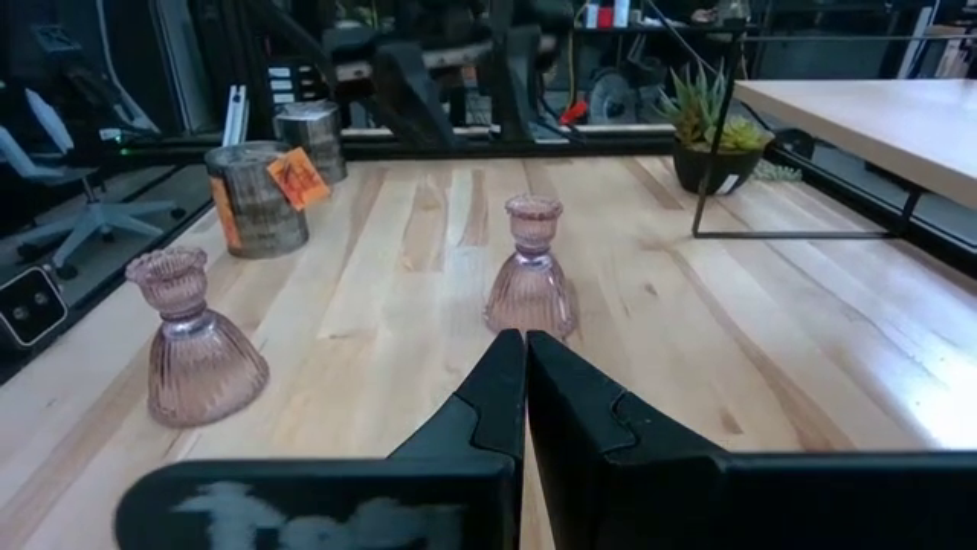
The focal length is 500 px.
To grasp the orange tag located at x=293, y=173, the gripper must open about 33 mm.
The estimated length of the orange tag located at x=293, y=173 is 46 mm.
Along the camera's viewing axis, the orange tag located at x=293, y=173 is 444 mm out.
